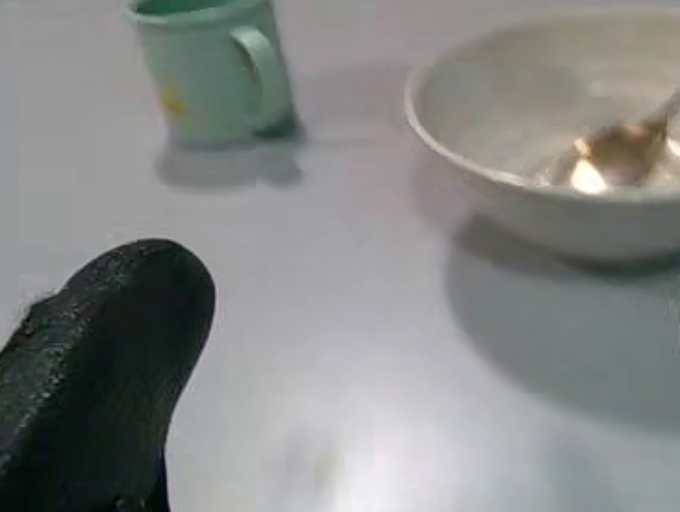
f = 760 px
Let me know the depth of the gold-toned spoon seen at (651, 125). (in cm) It's about 30.5 centimeters away.
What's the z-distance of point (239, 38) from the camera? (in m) Maybe 0.379 meters.
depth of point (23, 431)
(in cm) That's 6.4 centimeters.
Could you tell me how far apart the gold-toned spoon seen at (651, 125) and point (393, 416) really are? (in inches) Roughly 6.3 inches.
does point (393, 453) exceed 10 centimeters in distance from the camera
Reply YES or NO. YES
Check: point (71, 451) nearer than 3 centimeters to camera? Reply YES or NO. NO
